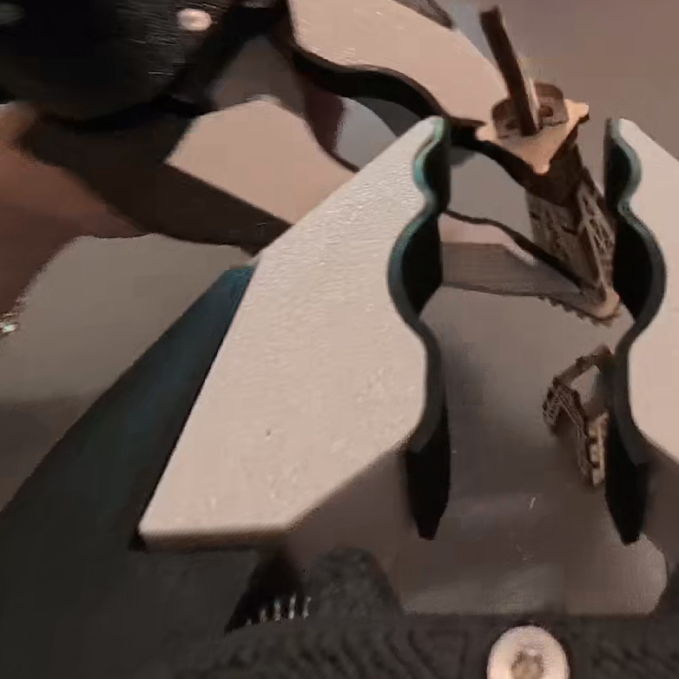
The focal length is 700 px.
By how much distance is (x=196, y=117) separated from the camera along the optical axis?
178 mm

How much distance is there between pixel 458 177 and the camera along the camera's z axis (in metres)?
0.35

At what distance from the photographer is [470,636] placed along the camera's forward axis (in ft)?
0.19

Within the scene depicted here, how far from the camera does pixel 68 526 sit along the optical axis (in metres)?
0.08

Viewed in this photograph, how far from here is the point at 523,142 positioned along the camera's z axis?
14.1cm

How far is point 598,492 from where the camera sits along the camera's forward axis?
0.24 meters

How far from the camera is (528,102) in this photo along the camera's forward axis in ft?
0.44
